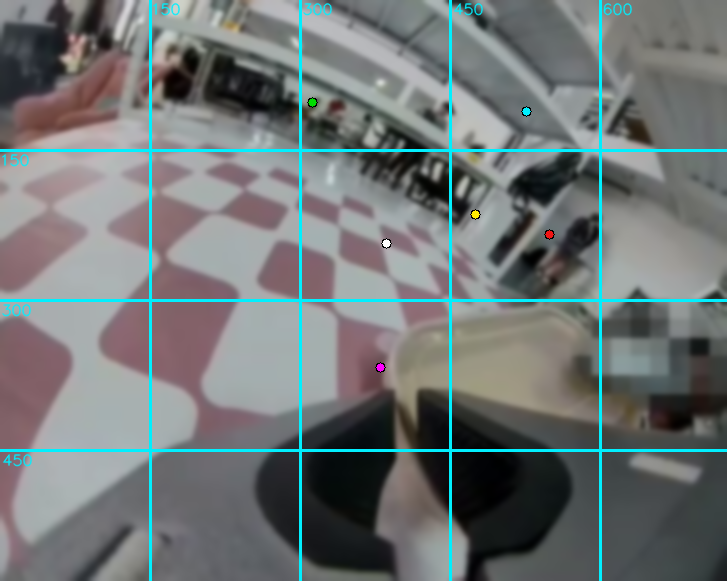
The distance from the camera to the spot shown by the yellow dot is 170.5cm.
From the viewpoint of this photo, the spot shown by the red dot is 449.9cm away.
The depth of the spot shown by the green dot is 569.6cm.
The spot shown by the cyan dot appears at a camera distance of 96.5cm.
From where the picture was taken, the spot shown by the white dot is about 37.9cm away.
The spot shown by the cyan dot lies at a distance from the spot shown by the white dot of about 140.4cm.
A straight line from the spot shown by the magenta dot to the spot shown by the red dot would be 621.4cm long.
